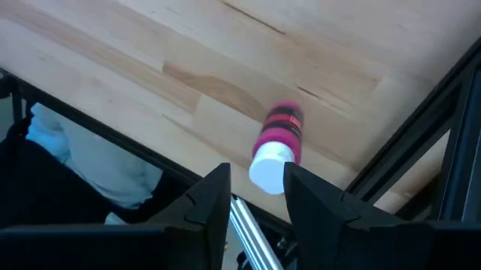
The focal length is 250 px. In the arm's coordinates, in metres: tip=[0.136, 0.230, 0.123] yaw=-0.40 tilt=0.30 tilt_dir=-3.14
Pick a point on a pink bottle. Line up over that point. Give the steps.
Pink bottle: pixel (276, 146)
Where the gripper would land: (291, 90)
Error right in the picture ≈ 0.000 m
Error up in the picture ≈ -0.013 m
Picture right, in the arm's axes = (cos(yaw), sin(yaw)) = (cos(-0.40), sin(-0.40)) = (0.921, -0.389)
Picture up, in the arm's axes = (-sin(yaw), cos(yaw)) = (0.389, 0.921)
Move = error right × picture right + error up × picture up = 0.000 × (0.921, -0.389) + (-0.013) × (0.389, 0.921) = (-0.005, -0.012) m
Target = tip + move = (0.136, 0.230) + (-0.005, -0.012) = (0.131, 0.218) m
Length of the move = √((-0.005)² + (-0.012)²) = 0.013 m
Lined up before the move (within 0.02 m)? 0.013 < 0.02, so yes
